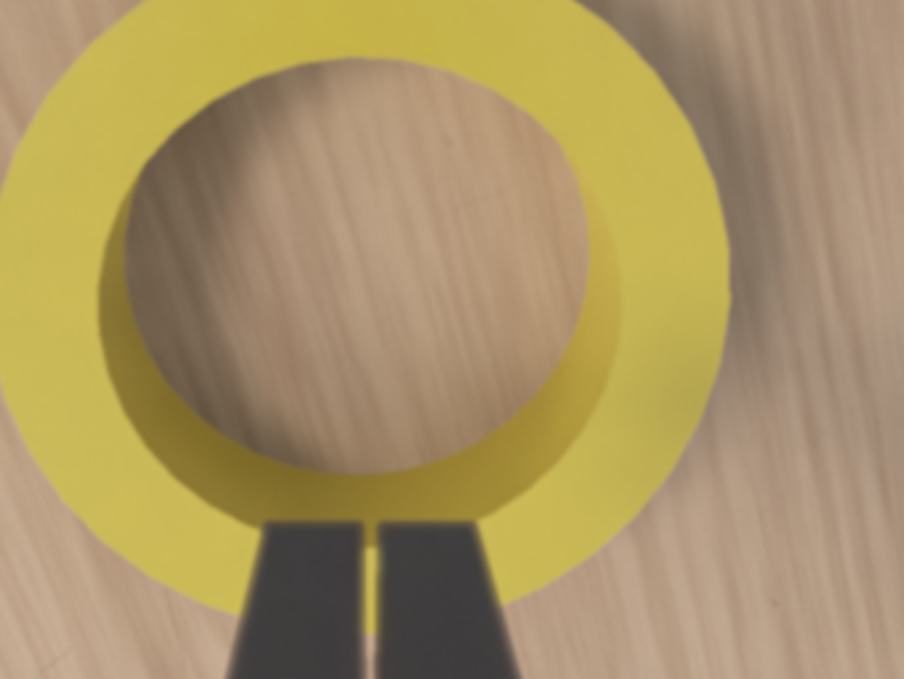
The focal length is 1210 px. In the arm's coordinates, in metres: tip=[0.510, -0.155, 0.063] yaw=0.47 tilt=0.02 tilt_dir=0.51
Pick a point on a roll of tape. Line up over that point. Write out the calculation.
Roll of tape: at (500, 480)
Where the gripper would land: (353, 281)
Error right in the image ≈ 0.023 m
Error up in the image ≈ -0.027 m
Image right, in the arm's axes = (cos(yaw), sin(yaw)) = (cos(0.47), sin(0.47)) = (0.892, 0.453)
Image up, in the arm's axes = (-sin(yaw), cos(yaw)) = (-0.453, 0.892)
Move = error right · image right + error up · image up = 0.023 · (0.892, 0.453) + (-0.027) · (-0.453, 0.892) = (0.033, -0.014) m
Goal = tip + move = (0.510, -0.155) + (0.033, -0.014) = (0.543, -0.169) m
Length of the move = √(0.033² + (-0.014)²) = 0.036 m
Already lined up (within 0.02 m)? 0.036 ≥ 0.02, so no
